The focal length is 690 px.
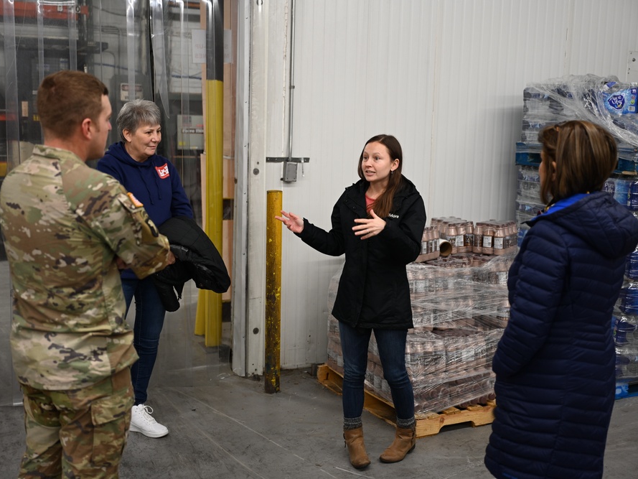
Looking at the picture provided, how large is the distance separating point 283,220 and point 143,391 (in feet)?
4.22

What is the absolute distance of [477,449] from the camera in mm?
3960

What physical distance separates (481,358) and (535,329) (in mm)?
2099

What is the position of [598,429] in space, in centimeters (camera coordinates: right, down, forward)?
(99, 67, 245)

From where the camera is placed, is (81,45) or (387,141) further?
(81,45)

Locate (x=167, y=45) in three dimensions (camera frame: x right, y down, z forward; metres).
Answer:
(-0.99, -1.27, 4.50)

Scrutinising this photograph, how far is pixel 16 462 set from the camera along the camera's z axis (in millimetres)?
3601

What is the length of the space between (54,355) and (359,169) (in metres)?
1.91

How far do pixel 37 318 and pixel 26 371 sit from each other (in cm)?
18

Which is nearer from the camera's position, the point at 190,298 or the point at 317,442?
the point at 317,442

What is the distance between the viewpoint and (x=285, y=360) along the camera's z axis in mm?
5076

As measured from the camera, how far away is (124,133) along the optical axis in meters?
3.60

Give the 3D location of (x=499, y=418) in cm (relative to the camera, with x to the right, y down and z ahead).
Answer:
(65, 65, 250)

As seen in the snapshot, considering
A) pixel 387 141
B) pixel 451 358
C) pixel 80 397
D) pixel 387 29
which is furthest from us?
pixel 387 29

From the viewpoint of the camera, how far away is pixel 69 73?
218cm

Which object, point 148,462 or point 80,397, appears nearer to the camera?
point 80,397

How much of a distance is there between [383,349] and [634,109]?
2.77 m

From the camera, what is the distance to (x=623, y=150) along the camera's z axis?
15.4ft

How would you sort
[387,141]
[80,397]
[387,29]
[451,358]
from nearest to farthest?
[80,397] → [387,141] → [451,358] → [387,29]

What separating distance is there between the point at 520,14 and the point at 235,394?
372cm

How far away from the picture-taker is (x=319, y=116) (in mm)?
4910

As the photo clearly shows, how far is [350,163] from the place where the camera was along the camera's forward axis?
16.6ft

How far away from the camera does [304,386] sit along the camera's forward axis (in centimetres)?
483
